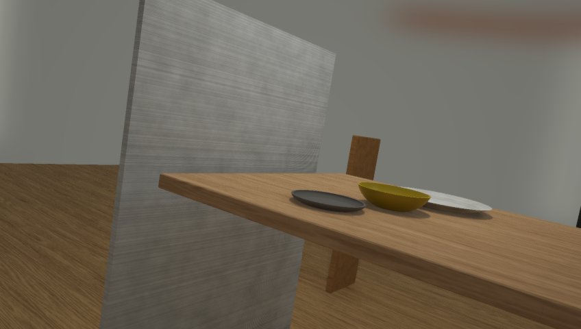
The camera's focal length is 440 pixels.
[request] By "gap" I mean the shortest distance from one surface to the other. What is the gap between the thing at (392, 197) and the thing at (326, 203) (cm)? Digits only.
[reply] 3
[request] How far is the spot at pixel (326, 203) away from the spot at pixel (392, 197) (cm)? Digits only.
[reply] 13
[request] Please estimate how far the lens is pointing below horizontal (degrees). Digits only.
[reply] 6
